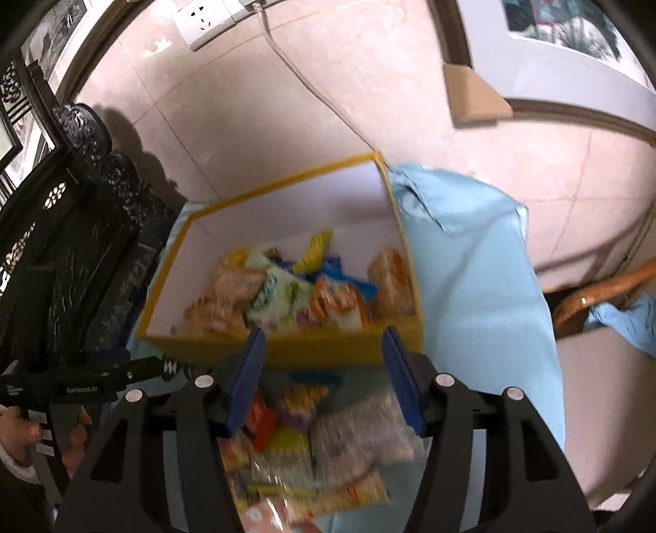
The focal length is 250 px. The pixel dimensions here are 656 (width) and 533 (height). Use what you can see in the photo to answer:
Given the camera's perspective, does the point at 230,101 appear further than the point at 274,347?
Yes

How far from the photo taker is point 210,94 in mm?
307

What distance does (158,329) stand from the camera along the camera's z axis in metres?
0.279

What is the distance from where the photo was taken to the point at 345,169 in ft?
1.003

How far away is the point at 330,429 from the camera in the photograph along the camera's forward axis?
0.201m

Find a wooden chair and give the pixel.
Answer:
(594, 295)

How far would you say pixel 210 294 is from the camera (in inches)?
11.96

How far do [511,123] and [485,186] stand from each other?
0.128 meters

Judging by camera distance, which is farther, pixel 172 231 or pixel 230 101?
pixel 172 231

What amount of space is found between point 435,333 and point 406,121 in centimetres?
30.5

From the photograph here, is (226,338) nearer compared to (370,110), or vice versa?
(226,338)

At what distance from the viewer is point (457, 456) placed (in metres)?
0.042

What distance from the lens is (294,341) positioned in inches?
7.11

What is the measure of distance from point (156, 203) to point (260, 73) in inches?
12.69

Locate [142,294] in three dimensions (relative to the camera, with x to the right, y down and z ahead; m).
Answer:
(-0.396, 0.057, 0.439)

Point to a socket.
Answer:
[201, 20]

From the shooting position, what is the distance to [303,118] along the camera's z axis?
34.4 centimetres

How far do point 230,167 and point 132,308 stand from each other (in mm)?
356

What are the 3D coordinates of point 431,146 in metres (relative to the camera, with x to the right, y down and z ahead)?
(0.173, -0.198, 0.349)
